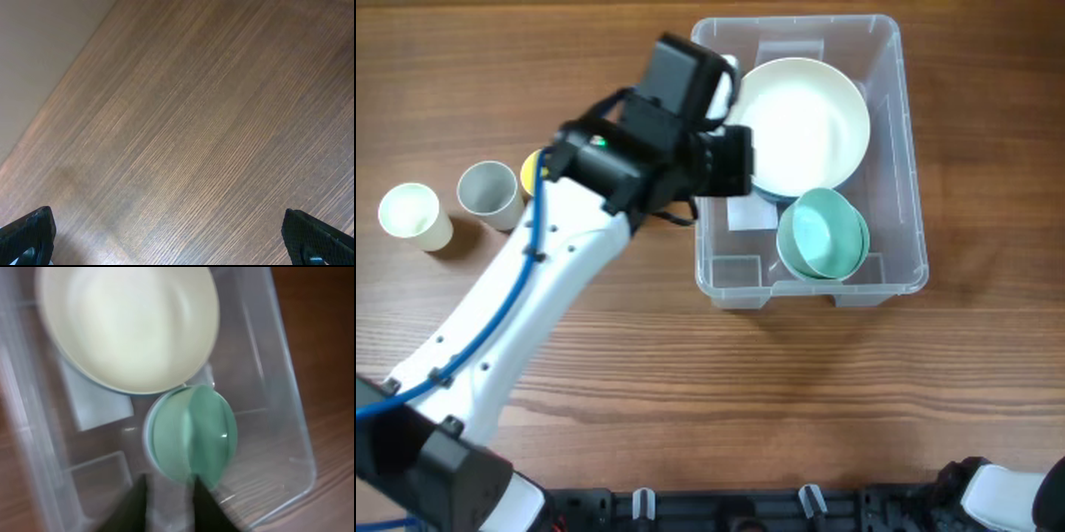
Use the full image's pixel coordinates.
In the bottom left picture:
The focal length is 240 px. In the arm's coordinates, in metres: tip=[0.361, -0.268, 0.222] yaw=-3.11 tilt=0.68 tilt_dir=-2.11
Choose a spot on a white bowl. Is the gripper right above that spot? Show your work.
White bowl: pixel (130, 326)
Spot straight below the gripper: (98, 442)
Error right in the image ≈ 0.031 m
Error up in the image ≈ 0.149 m
Image right, in the arm's axes = (cos(yaw), sin(yaw)) = (cos(-3.11), sin(-3.11)) = (-1.000, -0.032)
Image up, in the arm's axes = (-sin(yaw), cos(yaw)) = (0.032, -1.000)
Move = error right · image right + error up · image up = 0.031 · (-1.000, -0.032) + 0.149 · (0.032, -1.000) = (-0.026, -0.150) m
Target = tip + move = (0.361, -0.268) + (-0.026, -0.150) = (0.335, -0.418) m
Length of the move = √((-0.026)² + (-0.150)²) = 0.152 m
Lined up (within 0.02 m)? 0.152 ≥ 0.02, so no
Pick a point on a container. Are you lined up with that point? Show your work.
Container: pixel (13, 393)
Spot straight below the gripper: (98, 442)
Error right in the image ≈ -0.097 m
Error up in the image ≈ 0.058 m
Image right, in the arm's axes = (cos(yaw), sin(yaw)) = (cos(-3.11), sin(-3.11)) = (-1.000, -0.032)
Image up, in the arm's axes = (-sin(yaw), cos(yaw)) = (0.032, -1.000)
Move = error right · image right + error up · image up = -0.097 · (-1.000, -0.032) + 0.058 · (0.032, -1.000) = (0.099, -0.055) m
Target = tip + move = (0.361, -0.268) + (0.099, -0.055) = (0.460, -0.323) m
Length of the move = √(0.099² + (-0.055)²) = 0.113 m
Lined up (within 0.02 m)? 0.113 ≥ 0.02, so no
